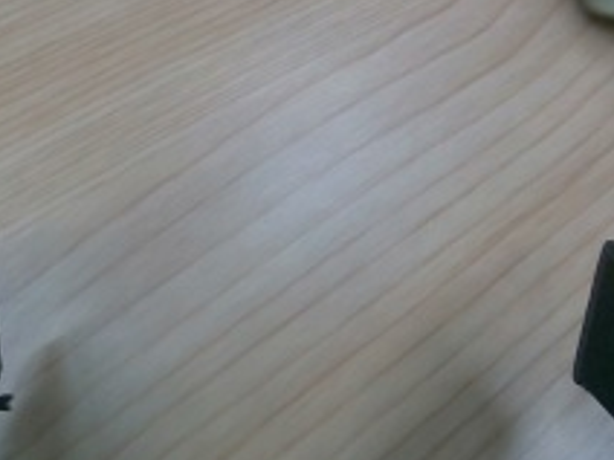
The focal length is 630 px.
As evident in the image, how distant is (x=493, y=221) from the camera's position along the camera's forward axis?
12.8 centimetres

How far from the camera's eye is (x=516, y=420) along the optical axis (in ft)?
0.365

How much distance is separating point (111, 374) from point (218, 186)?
1.63 inches

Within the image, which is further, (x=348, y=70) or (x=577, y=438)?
(x=348, y=70)

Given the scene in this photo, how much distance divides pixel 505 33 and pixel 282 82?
54 millimetres

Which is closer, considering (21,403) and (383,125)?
(21,403)

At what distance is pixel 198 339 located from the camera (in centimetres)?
10.8

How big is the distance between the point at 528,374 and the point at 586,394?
0.010 metres

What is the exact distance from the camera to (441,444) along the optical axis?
0.107 metres

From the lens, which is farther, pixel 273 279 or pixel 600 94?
pixel 600 94

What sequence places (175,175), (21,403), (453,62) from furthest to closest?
(453,62), (175,175), (21,403)

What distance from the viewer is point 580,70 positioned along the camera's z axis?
0.490ft

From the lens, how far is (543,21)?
0.507ft

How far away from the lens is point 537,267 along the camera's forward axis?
0.125 meters

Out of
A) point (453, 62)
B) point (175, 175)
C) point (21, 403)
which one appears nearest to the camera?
point (21, 403)

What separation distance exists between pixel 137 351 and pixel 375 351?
0.042 metres

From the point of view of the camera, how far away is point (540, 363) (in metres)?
0.117

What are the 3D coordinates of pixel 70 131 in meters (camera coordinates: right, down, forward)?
(-0.048, -0.020, 0.123)

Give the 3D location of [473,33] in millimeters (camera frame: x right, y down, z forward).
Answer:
(37, -45, 150)

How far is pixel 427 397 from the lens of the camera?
0.362ft

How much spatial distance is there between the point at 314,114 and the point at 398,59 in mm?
25

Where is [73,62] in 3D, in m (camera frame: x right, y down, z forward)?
(-0.050, -0.036, 0.131)
